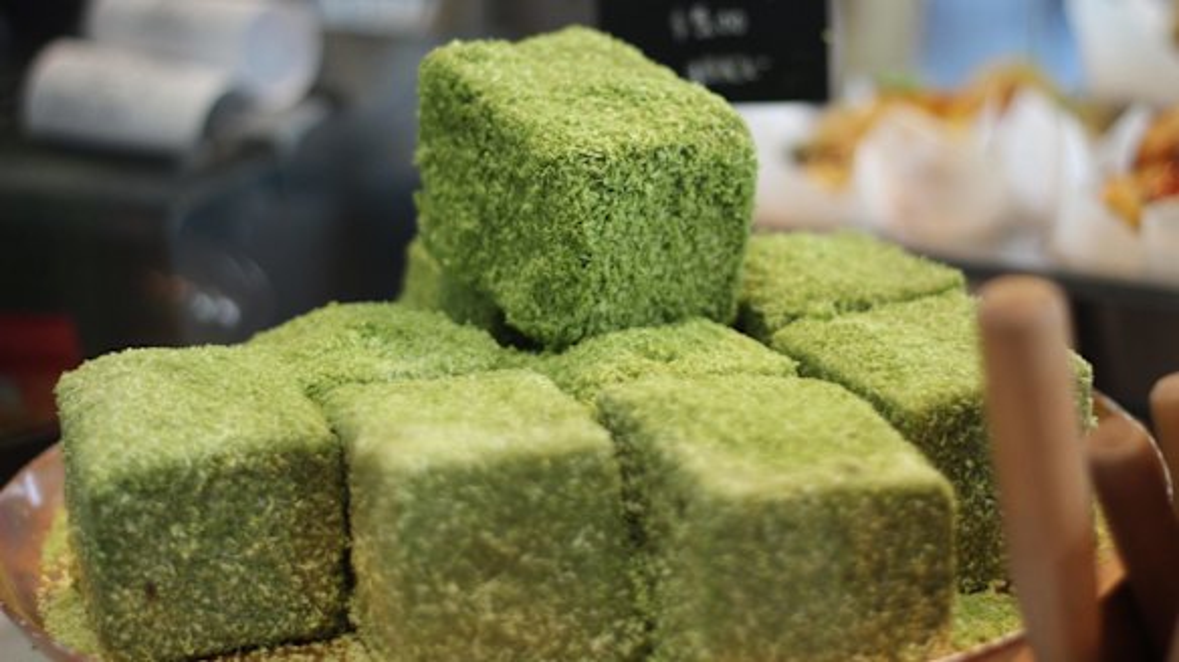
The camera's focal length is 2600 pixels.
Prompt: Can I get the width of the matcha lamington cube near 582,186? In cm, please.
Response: Looks like 5.9 cm.

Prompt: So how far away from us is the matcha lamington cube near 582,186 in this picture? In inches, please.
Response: 19.8 in.

